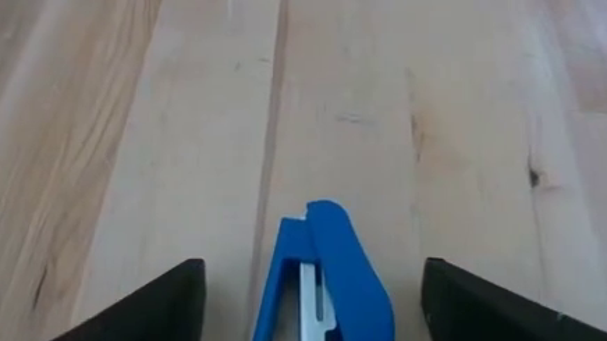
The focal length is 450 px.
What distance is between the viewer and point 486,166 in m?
0.132

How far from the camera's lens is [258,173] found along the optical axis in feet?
0.422

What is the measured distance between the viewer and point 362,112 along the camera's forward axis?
14.1 cm

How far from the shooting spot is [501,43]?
15.9 cm

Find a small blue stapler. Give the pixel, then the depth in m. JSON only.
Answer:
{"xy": [322, 294], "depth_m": 0.097}

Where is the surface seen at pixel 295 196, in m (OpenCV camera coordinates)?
(-0.002, 0.007, 0.125)

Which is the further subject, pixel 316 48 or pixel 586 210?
pixel 316 48

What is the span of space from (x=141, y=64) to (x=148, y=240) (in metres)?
0.064

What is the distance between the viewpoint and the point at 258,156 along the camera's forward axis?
132mm

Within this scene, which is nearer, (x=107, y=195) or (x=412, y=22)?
(x=107, y=195)

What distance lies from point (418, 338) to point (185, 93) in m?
0.099

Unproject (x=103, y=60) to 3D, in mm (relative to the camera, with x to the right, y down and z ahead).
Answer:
(-67, -37, 150)

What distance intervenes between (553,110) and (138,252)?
130 millimetres

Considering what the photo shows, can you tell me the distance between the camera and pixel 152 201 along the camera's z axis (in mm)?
123

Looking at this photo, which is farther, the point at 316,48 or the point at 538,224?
the point at 316,48

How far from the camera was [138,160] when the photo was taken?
12.9cm

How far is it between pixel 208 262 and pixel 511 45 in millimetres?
123

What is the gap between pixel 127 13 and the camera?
16.2 cm
